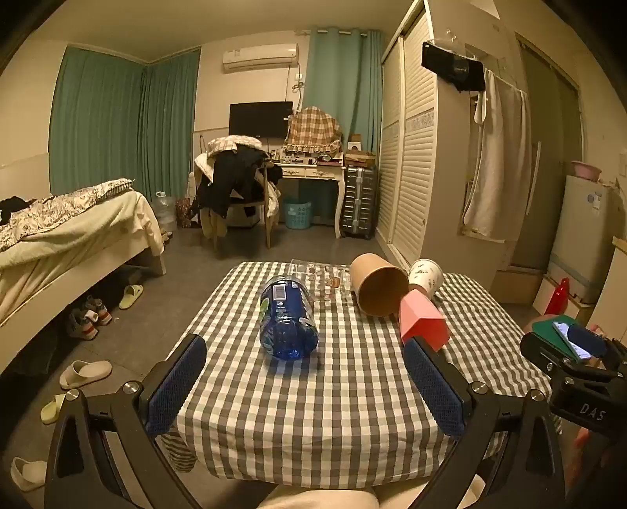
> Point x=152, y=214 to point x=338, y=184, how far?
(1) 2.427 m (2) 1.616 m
2
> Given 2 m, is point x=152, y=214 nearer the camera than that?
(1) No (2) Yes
2
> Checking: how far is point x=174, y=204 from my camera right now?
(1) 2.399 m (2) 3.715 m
1
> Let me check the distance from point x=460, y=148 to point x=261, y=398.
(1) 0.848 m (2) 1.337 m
2
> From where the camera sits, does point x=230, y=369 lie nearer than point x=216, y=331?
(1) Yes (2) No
1
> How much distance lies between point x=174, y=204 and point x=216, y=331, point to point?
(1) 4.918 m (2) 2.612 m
2
